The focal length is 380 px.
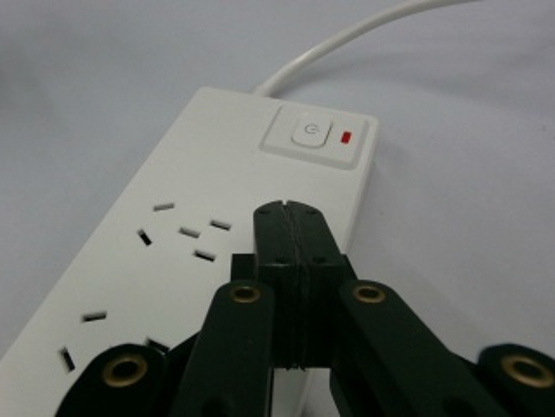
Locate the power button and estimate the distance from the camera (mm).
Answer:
(307, 134), 150 mm

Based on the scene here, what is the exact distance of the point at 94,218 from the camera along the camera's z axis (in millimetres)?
164

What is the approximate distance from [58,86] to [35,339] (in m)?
0.18

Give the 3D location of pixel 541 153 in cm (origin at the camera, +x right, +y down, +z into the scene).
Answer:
(11.6, -2.4, 17.3)

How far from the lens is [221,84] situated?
21.5 cm

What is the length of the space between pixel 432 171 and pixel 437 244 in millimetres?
38

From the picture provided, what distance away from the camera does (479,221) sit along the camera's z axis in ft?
0.51

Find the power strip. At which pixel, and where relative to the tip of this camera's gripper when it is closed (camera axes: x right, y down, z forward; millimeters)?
(172,261), offset (-36, 11, 9)

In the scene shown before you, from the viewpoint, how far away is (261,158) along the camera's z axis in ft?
0.48

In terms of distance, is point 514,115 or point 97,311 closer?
point 97,311

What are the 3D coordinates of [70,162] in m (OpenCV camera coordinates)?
(-0.106, -0.023, 0.185)

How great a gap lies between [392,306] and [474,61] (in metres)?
0.20

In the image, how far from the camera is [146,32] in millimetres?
256

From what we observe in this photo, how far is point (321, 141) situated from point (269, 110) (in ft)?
0.10

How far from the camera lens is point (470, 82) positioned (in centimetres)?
20.4

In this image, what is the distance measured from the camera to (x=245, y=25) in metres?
0.25

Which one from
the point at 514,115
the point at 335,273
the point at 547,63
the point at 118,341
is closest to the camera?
the point at 335,273

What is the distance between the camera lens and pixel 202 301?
4.46 inches

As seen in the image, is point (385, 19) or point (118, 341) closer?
point (118, 341)

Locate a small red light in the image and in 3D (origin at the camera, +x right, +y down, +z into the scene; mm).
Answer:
(347, 136), at (27, -28, 149)
